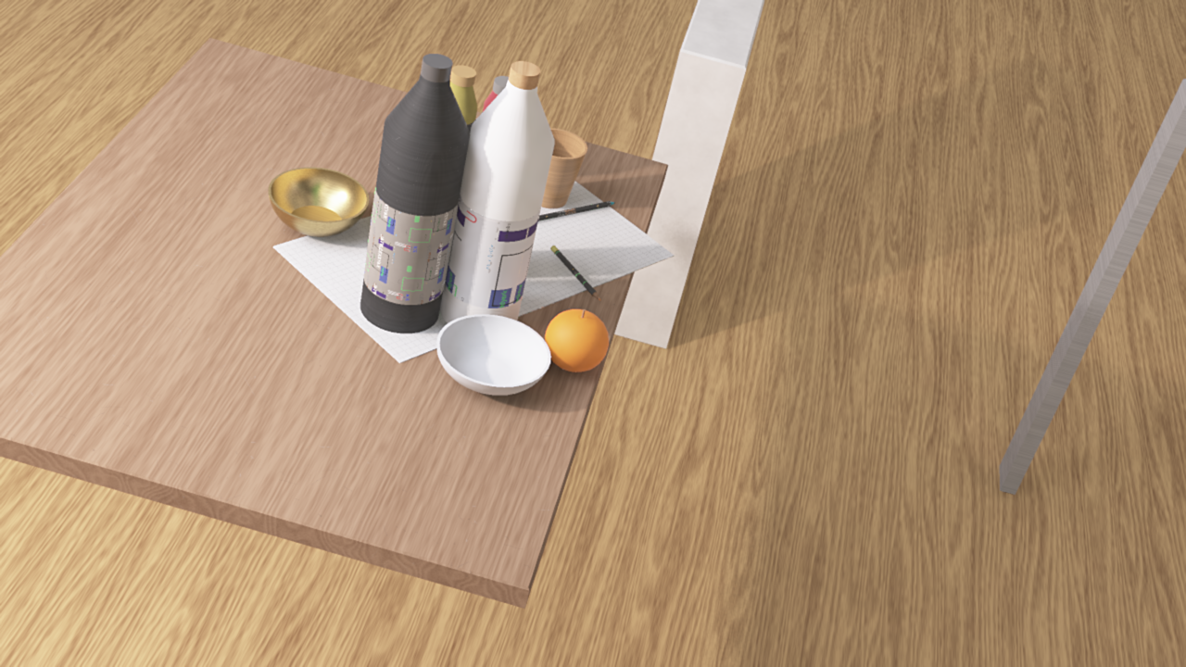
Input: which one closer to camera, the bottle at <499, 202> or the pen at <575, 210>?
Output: I'd say the bottle.
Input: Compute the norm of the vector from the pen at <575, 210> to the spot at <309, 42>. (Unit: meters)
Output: About 2.25 meters, straight-line.
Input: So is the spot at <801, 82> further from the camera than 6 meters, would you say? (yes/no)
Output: No.
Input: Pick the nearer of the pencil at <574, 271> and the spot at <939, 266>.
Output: The pencil at <574, 271> is closer.
